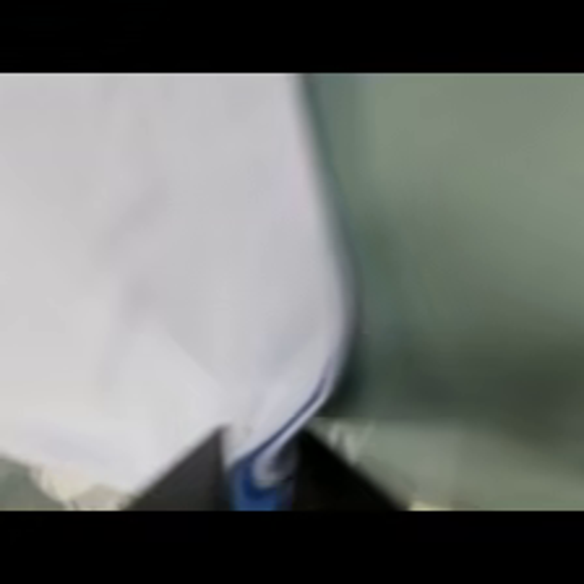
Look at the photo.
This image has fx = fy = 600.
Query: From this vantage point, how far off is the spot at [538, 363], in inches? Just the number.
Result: 5.1
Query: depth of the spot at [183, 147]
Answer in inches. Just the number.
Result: 6.1
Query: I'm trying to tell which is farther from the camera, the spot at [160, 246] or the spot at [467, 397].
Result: spot at [160, 246]
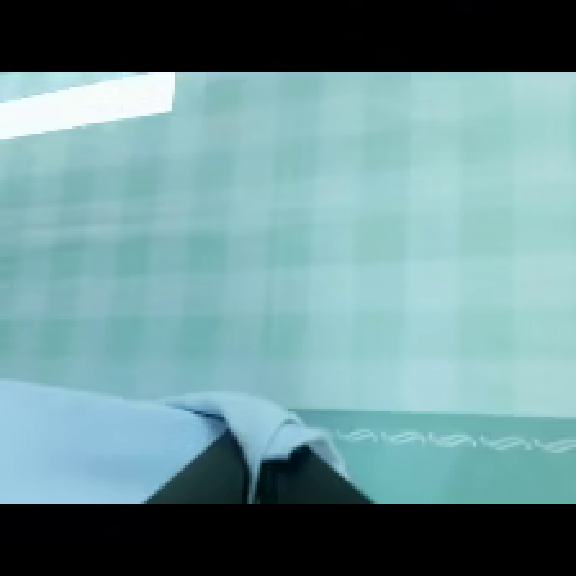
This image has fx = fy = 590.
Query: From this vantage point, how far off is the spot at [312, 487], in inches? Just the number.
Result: 5.5
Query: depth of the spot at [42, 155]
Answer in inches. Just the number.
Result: 25.2
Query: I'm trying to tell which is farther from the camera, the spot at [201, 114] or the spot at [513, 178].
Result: spot at [201, 114]
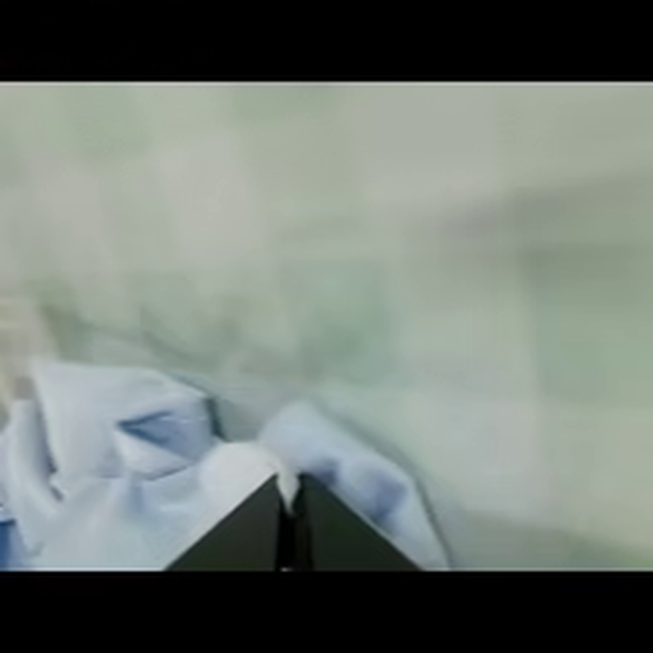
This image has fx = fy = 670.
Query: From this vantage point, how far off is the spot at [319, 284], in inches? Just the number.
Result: 8.1
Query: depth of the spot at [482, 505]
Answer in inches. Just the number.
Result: 8.0
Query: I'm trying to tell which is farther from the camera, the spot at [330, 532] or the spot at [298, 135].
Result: spot at [298, 135]
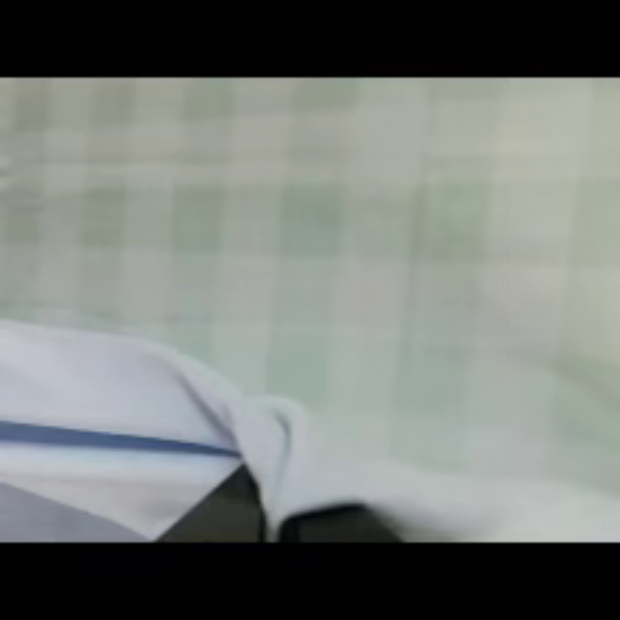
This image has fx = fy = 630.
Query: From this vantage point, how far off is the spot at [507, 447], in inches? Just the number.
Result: 12.7
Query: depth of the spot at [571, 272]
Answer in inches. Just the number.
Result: 12.1
